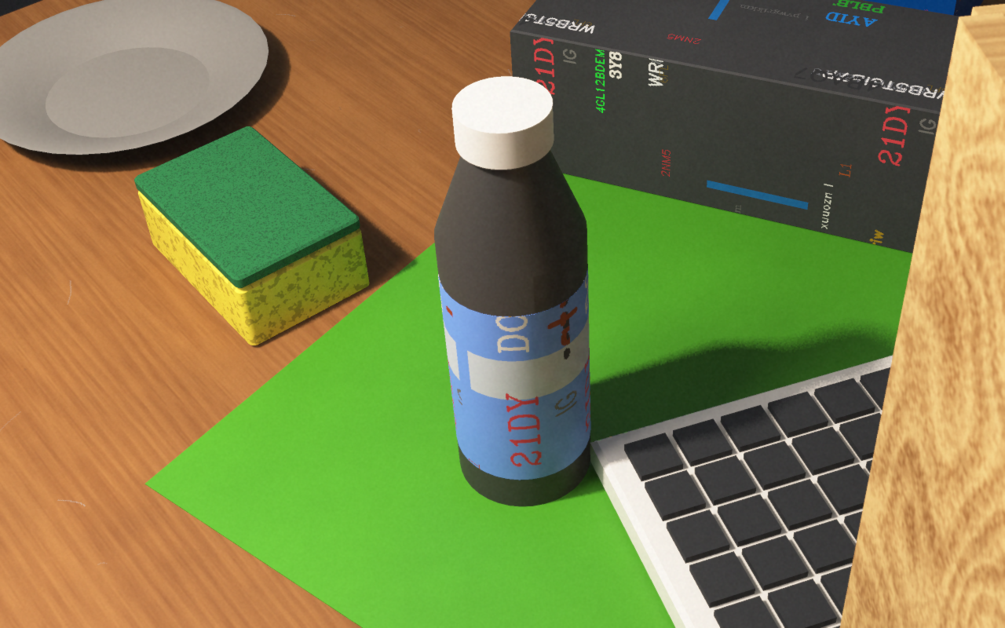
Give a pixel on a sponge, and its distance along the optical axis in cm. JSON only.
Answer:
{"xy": [253, 233], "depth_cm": 55.5}

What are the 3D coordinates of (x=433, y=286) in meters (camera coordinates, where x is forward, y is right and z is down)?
(0.583, -0.030, -0.012)

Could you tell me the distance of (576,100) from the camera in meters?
0.604

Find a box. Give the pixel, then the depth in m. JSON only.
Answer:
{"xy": [748, 104], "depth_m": 0.567}

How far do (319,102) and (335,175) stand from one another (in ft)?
0.213

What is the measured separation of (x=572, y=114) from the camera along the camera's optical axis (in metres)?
0.611

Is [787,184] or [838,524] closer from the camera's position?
[838,524]

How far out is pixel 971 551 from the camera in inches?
10.03

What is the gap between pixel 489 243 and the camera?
413mm

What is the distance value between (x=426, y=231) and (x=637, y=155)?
10.1 centimetres

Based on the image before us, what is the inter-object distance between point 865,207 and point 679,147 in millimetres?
84

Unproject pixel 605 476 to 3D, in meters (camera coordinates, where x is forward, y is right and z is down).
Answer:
(0.486, 0.037, 0.058)

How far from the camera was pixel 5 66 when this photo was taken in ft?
2.322

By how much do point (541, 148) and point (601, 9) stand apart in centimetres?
22.3

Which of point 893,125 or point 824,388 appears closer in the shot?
point 824,388

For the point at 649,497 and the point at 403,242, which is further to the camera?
the point at 403,242

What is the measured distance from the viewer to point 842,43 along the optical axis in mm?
572

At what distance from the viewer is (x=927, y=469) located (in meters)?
0.274

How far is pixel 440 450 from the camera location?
51.3cm
